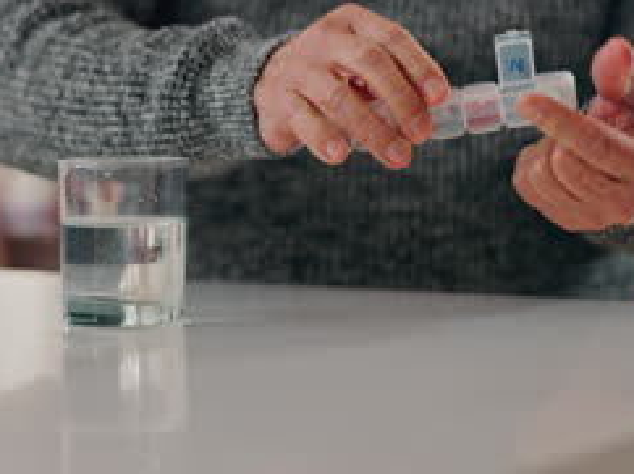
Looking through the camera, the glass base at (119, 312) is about 1.362 m away.
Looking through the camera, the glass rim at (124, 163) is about 1.379 m away.
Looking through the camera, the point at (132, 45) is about 1.635 m away.
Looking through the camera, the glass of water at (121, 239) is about 1.355 m away.
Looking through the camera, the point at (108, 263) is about 1.365 m away.
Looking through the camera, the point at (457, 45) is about 1.815 m away.
